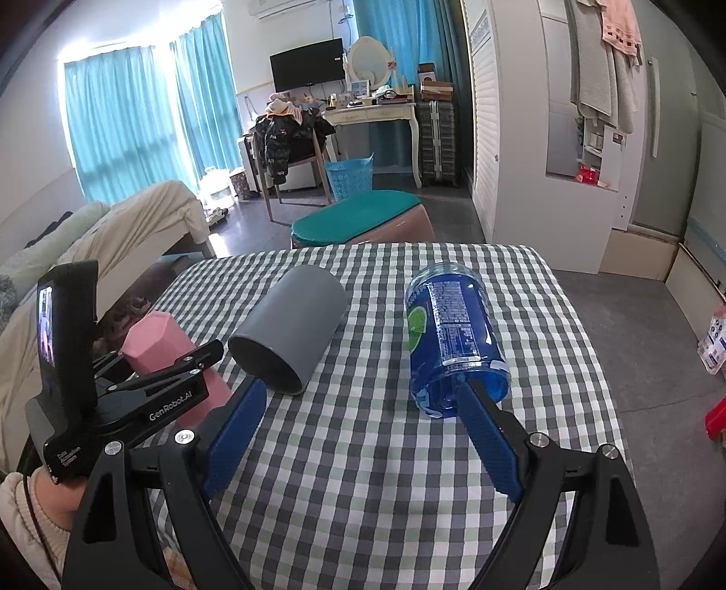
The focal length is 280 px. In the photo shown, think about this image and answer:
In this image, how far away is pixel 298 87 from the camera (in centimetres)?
199.0

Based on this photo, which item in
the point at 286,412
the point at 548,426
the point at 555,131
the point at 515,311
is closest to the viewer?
the point at 548,426

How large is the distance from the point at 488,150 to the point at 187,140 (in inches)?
136.91

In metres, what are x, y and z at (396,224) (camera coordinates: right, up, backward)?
(0.068, 0.170, -0.574)

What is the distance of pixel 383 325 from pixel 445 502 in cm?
17.4

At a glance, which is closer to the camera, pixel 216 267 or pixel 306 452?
pixel 306 452

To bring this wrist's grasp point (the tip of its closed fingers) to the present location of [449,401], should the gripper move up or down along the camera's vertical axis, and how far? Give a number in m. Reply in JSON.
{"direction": "down", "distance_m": 0.030}

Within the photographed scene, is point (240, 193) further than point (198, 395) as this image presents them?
Yes

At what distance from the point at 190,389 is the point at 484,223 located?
4.865 ft

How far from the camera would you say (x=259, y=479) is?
0.549ft

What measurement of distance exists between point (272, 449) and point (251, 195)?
2894 millimetres

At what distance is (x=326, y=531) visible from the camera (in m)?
0.136

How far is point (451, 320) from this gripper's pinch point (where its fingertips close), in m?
0.082

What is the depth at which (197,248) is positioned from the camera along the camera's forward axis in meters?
1.544

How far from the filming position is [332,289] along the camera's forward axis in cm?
24.3

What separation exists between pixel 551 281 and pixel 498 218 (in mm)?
871

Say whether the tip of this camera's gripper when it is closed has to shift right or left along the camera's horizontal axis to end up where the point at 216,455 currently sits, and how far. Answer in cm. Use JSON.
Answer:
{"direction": "left", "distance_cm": 4.5}

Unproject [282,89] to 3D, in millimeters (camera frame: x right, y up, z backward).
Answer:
(-795, 2082, -2016)

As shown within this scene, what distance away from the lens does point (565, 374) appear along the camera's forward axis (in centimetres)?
19.7

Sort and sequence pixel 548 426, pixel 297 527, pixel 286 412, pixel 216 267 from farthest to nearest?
pixel 216 267
pixel 286 412
pixel 548 426
pixel 297 527

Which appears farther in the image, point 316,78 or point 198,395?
point 316,78

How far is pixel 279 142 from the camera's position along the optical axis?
1.409 meters

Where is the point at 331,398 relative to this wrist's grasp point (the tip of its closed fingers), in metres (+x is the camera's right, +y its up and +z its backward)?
(-0.028, -0.039, -0.090)

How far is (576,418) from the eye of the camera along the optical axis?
16.4cm

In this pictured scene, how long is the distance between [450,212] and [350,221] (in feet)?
4.288

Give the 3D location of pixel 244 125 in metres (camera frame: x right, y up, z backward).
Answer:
(-1.318, 1.977, -2.415)

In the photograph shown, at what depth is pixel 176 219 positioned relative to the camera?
128.1cm
